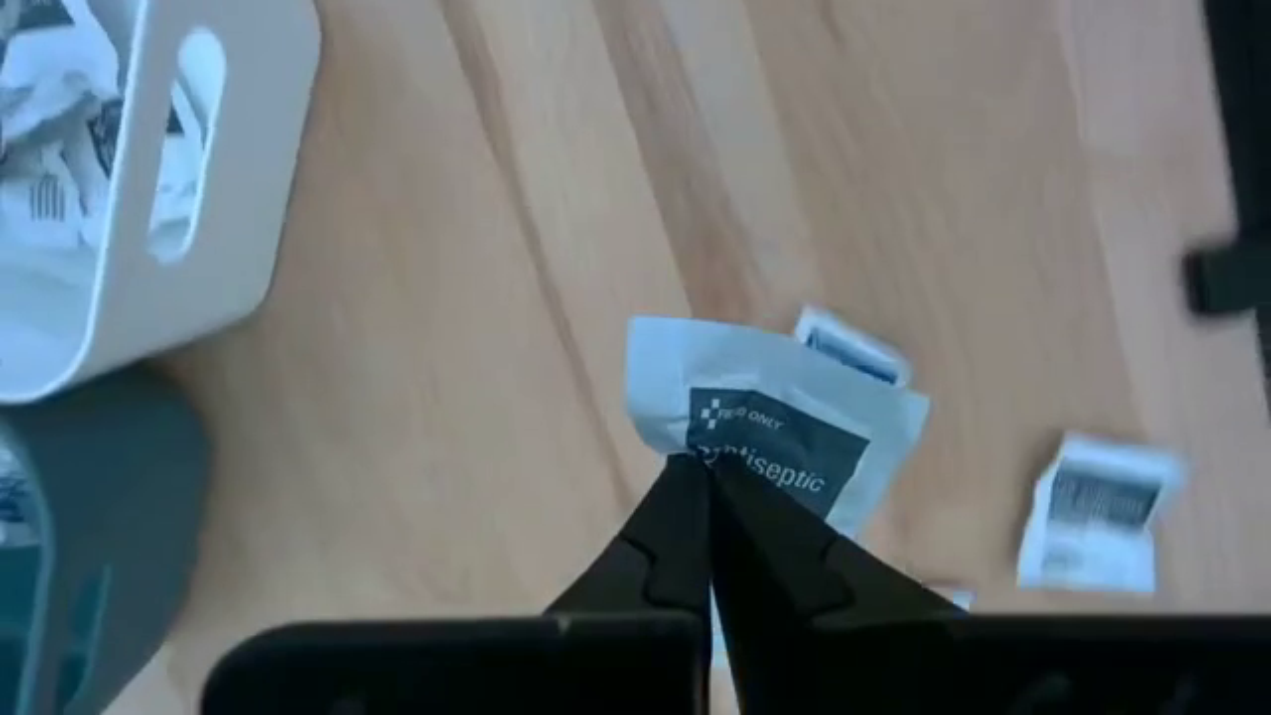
Q1. What are the coordinates, in cm, of the white packet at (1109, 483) in a camera-centered frame with axes x right, y down, z forward?
A1. (16.5, 4.2, 22.4)

